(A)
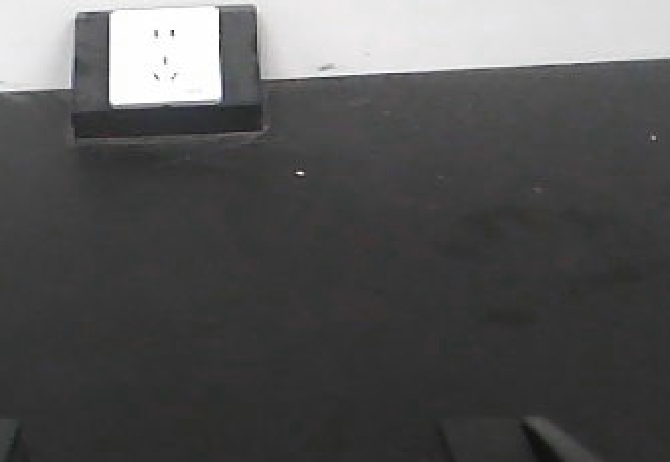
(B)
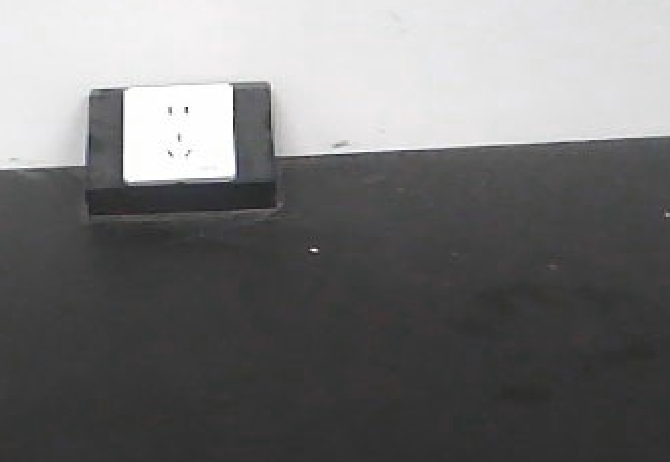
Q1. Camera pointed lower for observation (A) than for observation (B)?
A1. Yes

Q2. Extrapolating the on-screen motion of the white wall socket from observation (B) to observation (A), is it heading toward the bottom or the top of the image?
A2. The top

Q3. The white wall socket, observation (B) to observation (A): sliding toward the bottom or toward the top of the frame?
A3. Toward the top

